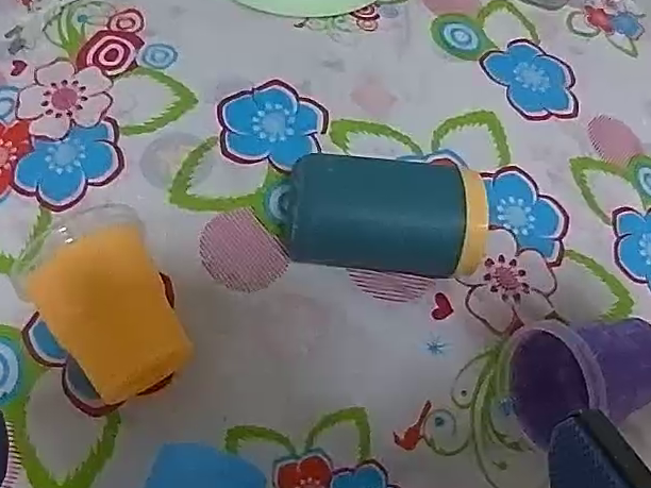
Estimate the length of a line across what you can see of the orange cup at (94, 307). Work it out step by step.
Actual size ~ 6.1 cm
Edges: (49, 328), (161, 278)
Apparent size = sqrt((161 - 49)**2 + (328 - 278)**2) = 123 px
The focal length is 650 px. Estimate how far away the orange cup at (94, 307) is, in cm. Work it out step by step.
Depth = focal length * actual size / apparent size = 650 * 6.1 / 123 = 32.2 cm
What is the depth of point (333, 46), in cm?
49.8
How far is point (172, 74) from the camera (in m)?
0.468
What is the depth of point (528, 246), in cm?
40.8
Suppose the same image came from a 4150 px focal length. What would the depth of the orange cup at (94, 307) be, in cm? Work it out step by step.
Depth = focal length * actual size / apparent size = 4150 * 6.1 / 123 = 205.8 cm
